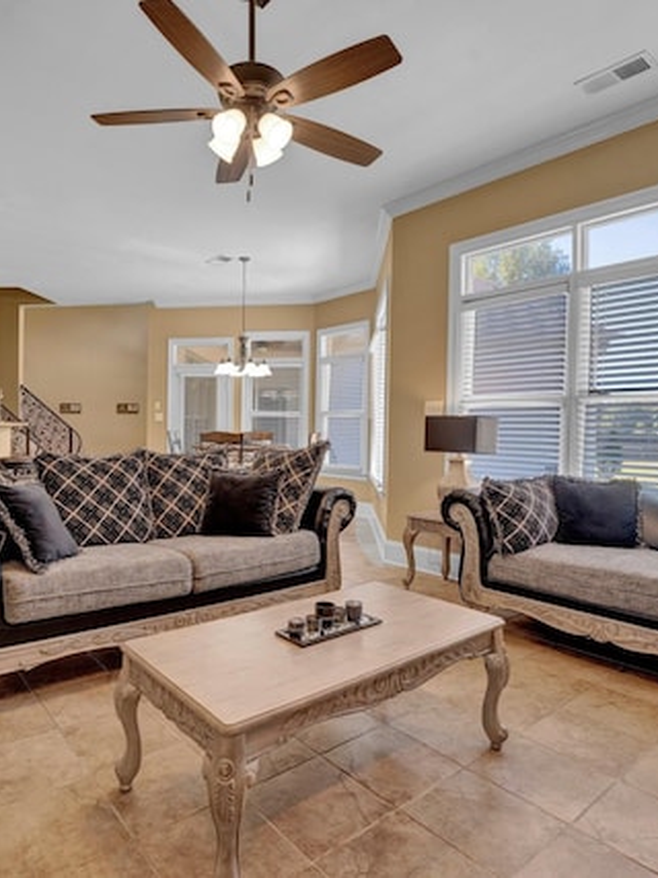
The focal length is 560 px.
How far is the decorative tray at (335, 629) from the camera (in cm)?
190.8
